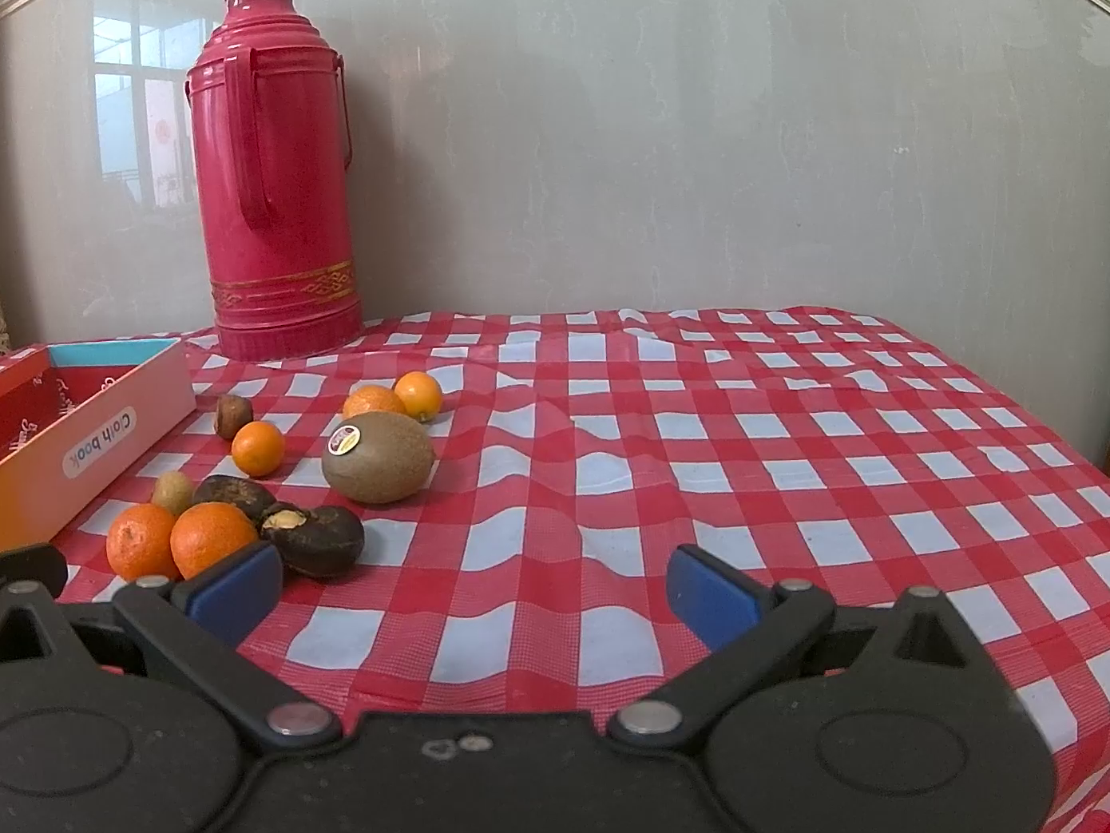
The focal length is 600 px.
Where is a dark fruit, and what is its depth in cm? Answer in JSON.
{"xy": [321, 541], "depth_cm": 23.4}
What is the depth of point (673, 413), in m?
0.372
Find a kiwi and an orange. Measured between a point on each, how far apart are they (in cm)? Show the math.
Kiwi: pixel (378, 455), depth: about 27.9 cm
Orange: pixel (210, 530), depth: about 21.9 cm
Offset in the image plane: about 6.6 cm
Depth offset = 27.9 - 21.9 = 6.0 cm
Distance = sqrt(offset in the image plane^2 + depth offset^2) = sqrt(6.6^2 + 6.0^2) = 8.9 cm
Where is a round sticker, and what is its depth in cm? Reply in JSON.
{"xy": [342, 440], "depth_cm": 28.5}
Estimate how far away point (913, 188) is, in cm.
51.0
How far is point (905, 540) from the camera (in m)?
0.224
